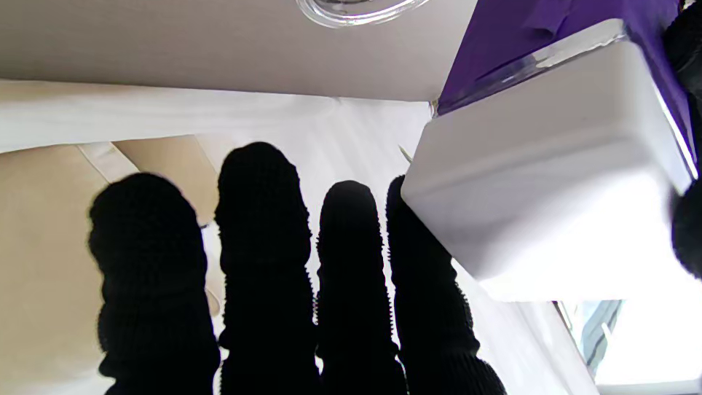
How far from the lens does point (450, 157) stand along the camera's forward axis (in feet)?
0.32

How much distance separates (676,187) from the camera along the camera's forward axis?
0.08m

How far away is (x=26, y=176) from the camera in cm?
33.8

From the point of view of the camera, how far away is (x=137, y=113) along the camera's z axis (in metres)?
0.43

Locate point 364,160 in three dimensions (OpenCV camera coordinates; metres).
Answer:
(0.023, -0.063, 0.699)

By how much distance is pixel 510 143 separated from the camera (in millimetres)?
90

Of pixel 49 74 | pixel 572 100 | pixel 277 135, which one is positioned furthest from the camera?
pixel 277 135

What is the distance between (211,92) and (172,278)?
1.630 ft

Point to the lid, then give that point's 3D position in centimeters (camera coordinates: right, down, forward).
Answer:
(550, 173), at (4.1, -0.5, 8.3)

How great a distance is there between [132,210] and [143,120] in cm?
42.4

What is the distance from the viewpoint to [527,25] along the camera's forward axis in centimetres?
12.0

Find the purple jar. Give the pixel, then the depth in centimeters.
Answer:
(550,5), 12.0 centimeters

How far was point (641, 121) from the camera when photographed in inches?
3.13

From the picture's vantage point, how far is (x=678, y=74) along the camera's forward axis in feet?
0.41

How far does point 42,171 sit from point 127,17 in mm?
159

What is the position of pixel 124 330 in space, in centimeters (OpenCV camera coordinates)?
(-4.1, 2.4, 6.9)

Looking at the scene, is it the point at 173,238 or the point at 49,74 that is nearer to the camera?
the point at 173,238

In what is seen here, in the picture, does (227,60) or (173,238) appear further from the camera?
(227,60)

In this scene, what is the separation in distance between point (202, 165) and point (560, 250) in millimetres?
446
